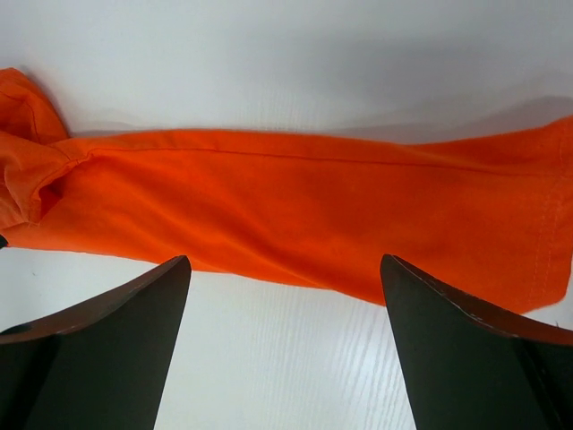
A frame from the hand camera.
Tell me the sideways distance I'd have to cover to line up with the orange cloth near (299, 210). Use cm. Roughly is fine. Tell me briefly.
That's 1 cm to the right.
How far does the TCP still need to travel forward to reach the level of the orange cloth near (299, 210) (cm)? Roughly is fine. Tell me briefly.
8 cm along the approach axis.
